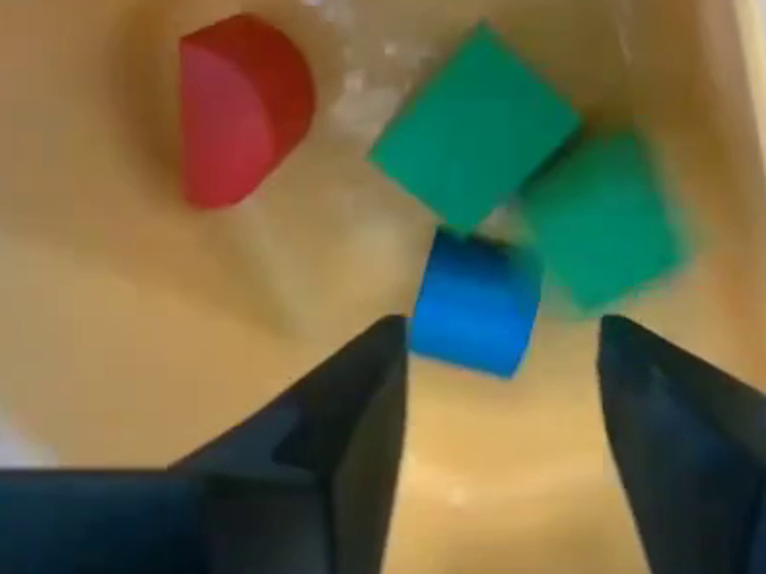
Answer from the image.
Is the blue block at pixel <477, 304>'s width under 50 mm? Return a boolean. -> true
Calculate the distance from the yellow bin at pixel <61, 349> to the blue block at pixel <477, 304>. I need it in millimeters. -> 88
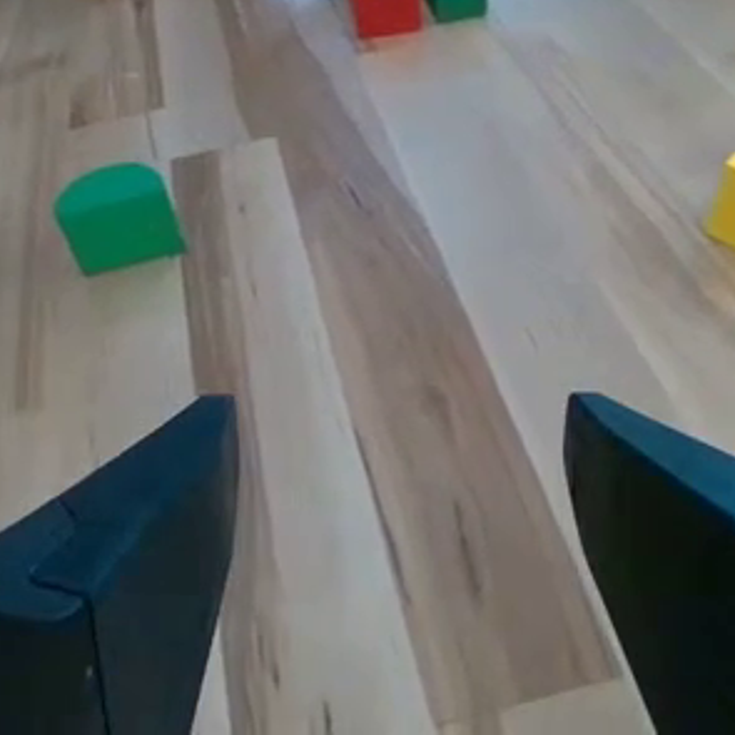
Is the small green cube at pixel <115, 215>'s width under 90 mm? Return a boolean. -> true
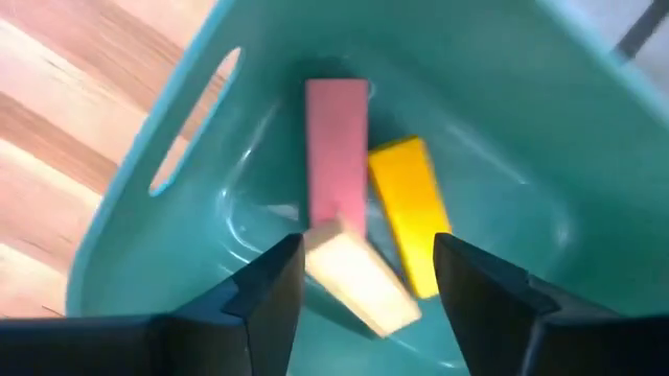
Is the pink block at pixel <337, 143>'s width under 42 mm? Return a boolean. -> true
